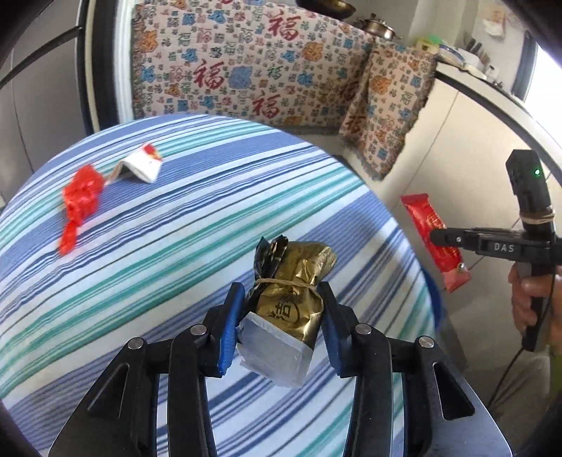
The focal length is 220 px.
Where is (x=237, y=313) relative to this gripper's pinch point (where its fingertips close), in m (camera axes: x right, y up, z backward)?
(-0.020, -0.003, 0.035)

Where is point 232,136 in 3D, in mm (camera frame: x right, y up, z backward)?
(-84, 170, -345)

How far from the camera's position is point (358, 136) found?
921 millimetres

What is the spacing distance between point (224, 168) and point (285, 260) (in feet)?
0.661

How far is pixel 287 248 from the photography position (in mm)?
128

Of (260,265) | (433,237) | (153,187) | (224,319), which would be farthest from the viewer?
(153,187)

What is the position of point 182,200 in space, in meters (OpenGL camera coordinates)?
(-0.111, 0.037, -0.224)

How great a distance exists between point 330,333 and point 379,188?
968 mm

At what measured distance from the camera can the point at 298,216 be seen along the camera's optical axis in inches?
9.65

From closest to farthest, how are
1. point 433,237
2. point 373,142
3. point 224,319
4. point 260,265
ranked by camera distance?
point 224,319 → point 260,265 → point 433,237 → point 373,142

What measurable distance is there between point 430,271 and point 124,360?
0.911m

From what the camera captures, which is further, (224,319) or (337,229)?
(337,229)

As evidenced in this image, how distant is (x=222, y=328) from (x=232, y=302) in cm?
1.9

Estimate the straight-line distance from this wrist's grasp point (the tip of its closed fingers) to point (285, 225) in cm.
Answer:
11.0

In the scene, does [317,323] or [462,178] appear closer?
[317,323]

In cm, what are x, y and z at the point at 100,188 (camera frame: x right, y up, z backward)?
(-22.5, 5.6, -19.6)

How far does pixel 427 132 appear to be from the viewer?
1.988 feet

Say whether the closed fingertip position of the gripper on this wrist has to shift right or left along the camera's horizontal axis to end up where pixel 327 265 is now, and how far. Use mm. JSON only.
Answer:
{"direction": "right", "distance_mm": 28}

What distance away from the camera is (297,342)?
84 mm

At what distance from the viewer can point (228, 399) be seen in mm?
114

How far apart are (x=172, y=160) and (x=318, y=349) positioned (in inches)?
11.64

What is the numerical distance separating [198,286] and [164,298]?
0.103 ft

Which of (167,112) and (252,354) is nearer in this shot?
(252,354)

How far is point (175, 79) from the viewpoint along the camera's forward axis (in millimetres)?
571

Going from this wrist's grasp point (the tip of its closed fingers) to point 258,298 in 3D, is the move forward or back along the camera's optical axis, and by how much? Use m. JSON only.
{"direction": "back", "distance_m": 0.024}

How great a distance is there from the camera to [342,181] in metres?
0.319

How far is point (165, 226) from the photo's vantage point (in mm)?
197
